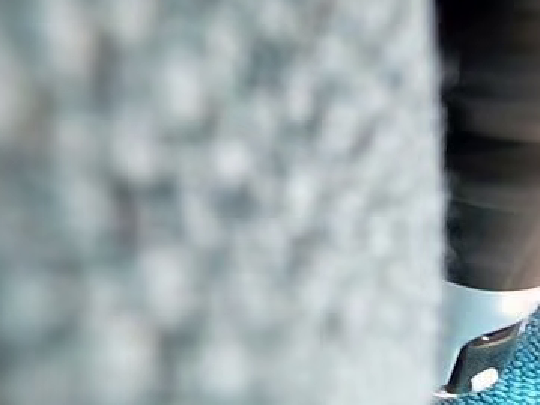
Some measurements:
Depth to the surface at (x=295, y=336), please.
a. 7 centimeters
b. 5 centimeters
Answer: b
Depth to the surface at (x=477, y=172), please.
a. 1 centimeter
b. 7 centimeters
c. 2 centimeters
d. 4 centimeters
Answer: b
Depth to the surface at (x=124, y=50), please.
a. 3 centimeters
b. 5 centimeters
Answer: a
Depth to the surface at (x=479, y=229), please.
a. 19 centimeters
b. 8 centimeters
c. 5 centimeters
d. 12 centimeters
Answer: b
